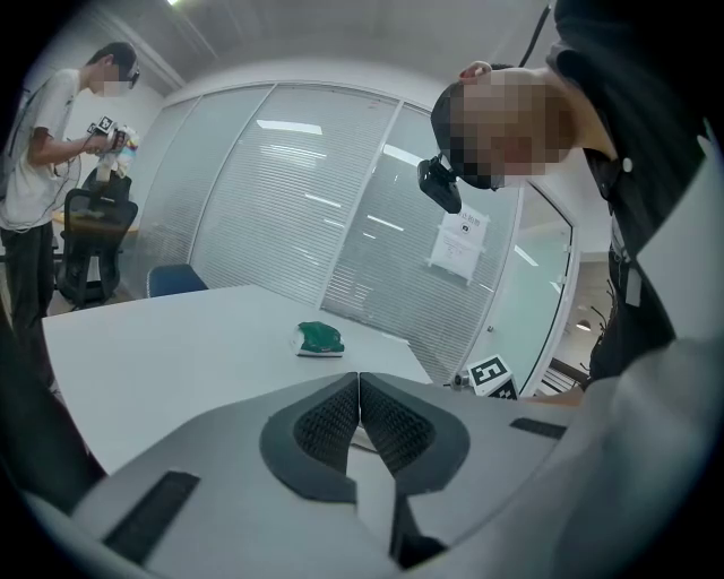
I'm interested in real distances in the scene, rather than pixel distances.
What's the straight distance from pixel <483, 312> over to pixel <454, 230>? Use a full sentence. The distance from pixel <483, 312> to pixel <454, 230> is 0.603 meters.
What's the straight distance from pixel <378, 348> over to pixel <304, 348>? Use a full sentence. The distance from pixel <378, 348> to pixel <304, 348> is 0.379 meters.
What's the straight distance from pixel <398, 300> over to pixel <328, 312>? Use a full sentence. The distance from pixel <398, 300> to pixel <328, 312> is 0.427 meters.
